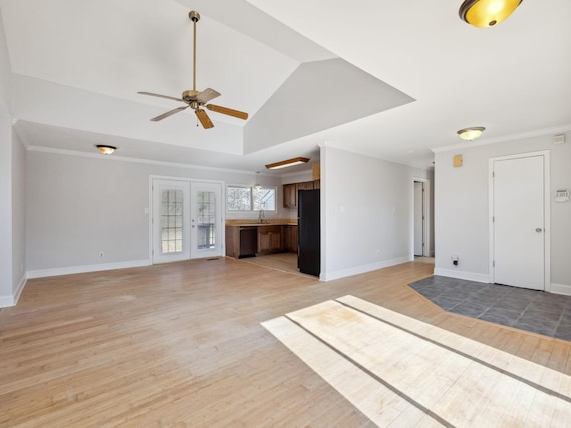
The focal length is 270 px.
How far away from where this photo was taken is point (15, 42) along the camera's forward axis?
3234mm

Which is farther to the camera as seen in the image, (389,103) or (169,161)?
(169,161)

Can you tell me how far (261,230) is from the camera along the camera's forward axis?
7695 millimetres

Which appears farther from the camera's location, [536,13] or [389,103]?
[389,103]

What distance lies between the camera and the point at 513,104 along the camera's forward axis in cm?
320

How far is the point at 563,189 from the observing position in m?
4.02

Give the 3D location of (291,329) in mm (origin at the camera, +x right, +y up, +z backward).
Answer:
(58, -1213, -2812)

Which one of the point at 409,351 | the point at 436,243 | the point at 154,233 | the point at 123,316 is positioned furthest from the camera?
the point at 154,233

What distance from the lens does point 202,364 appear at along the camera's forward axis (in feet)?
7.12

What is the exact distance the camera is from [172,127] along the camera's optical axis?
4779 mm

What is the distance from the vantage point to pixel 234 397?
1.78 m

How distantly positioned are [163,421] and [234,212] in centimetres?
662

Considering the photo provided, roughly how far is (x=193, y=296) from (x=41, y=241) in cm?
359

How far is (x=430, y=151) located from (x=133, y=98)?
5.62 meters

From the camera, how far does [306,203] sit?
5309 mm

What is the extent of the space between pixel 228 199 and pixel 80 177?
3.51 m

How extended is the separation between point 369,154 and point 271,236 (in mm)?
3713

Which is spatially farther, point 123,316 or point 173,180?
point 173,180

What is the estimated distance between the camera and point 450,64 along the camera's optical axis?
7.80 ft

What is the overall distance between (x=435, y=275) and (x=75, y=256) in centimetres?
721

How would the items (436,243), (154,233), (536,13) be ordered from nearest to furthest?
(536,13)
(436,243)
(154,233)

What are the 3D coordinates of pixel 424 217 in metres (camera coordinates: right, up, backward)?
(3.90, -0.09, -7.57)

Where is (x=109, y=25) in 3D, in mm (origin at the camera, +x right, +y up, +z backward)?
(-2198, 2355, -3298)
